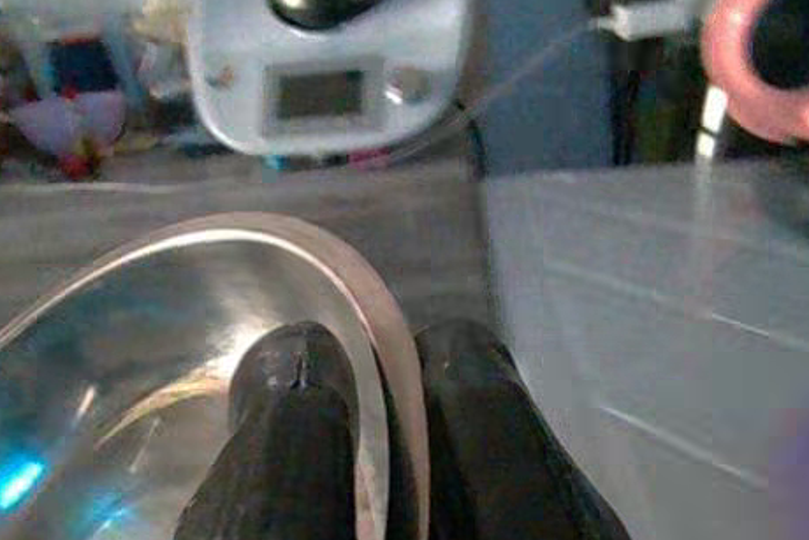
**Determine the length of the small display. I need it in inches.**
3.3

